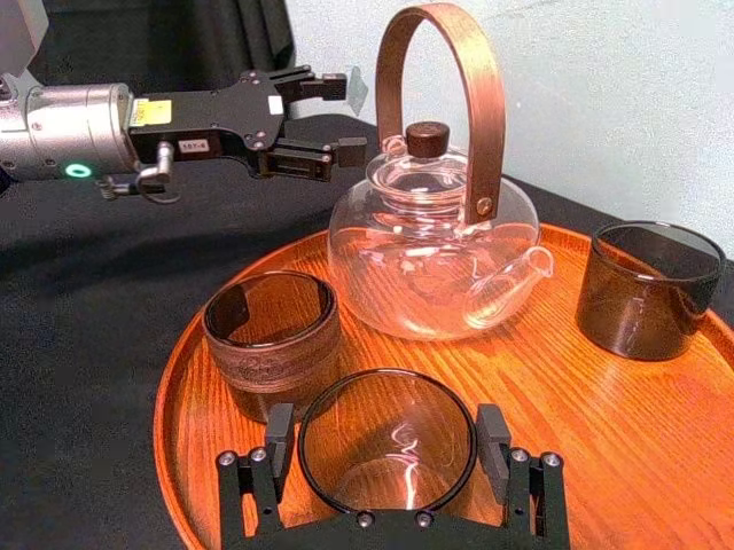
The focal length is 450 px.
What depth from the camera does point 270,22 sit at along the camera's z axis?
34.86 inches

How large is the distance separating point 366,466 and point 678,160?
0.36 m

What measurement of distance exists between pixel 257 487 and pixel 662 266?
0.26 metres

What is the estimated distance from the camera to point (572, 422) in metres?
0.24

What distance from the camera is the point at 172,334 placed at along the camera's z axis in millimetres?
325

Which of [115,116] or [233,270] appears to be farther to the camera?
[233,270]

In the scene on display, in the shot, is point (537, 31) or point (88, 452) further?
point (537, 31)

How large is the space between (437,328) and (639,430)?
116 mm

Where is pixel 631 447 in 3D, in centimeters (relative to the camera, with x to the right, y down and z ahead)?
(12.9, 8.2, 22.1)

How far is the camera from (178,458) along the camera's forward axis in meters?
0.23

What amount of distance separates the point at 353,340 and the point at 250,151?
13.9 centimetres

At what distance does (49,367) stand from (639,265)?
0.40 metres

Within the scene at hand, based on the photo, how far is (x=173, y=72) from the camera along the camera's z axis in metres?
0.91

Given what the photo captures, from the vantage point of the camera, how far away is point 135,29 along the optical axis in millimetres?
837

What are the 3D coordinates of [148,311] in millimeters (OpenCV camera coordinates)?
(-173, 23, 352)

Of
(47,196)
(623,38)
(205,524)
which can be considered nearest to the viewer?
(205,524)

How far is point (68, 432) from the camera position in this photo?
25.8cm

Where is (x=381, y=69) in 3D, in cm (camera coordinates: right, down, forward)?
(0.8, -14.2, 30.0)

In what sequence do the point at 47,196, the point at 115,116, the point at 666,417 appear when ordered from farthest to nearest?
the point at 47,196 → the point at 115,116 → the point at 666,417

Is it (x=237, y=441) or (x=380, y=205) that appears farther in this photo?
(x=380, y=205)

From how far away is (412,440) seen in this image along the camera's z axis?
0.651 feet

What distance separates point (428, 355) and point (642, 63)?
0.31 meters

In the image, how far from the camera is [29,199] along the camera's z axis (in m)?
0.58
